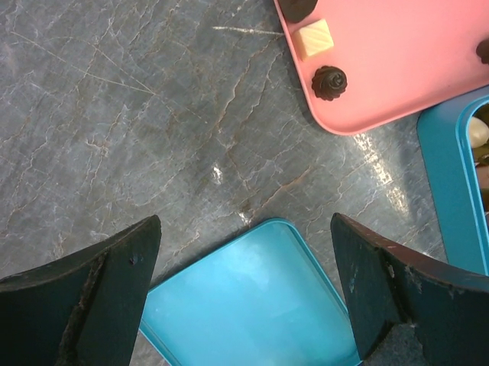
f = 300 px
Which way should the smooth pink tray at pixel (405, 53) be pushed to move it toward the middle of the photo, left or right? Answer: Left.
If each object's y is its pixel distance from the top edge of the image, which is nearer zero, the blue lid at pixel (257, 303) or the cream cube at pixel (313, 40)? Answer: The cream cube.
